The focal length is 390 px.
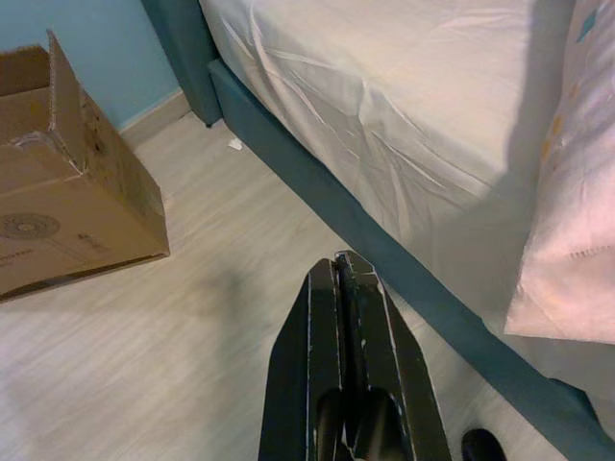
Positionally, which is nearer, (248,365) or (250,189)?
(248,365)

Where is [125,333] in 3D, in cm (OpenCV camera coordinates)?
(-37.6, 21.8, 76.5)

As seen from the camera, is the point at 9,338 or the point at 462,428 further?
the point at 9,338

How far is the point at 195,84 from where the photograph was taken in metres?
0.866

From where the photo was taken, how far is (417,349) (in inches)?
2.83

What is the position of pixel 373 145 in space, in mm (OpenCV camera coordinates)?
(78, -105, 522)

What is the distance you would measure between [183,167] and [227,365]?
18.88 inches

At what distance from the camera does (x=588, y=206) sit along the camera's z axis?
268mm

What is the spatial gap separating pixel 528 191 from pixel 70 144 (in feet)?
1.798

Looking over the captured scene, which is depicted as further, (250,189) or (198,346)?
(250,189)

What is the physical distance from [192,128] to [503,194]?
0.812 metres

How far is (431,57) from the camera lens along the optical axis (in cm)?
49.7

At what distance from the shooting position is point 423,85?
1.559 feet

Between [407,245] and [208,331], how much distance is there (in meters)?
0.435

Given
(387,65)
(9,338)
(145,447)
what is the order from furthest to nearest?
1. (9,338)
2. (145,447)
3. (387,65)

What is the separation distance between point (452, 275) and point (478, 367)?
26.3 centimetres

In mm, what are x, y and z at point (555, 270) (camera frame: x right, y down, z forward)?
(171, 33, 276)

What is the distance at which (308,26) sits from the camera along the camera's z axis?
55.7 centimetres

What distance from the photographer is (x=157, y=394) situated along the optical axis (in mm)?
714

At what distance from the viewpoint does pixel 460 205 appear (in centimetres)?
45.5

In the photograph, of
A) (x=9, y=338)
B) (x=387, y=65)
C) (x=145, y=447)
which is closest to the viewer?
(x=387, y=65)

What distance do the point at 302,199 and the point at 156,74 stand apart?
1.431ft

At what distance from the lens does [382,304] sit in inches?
3.09
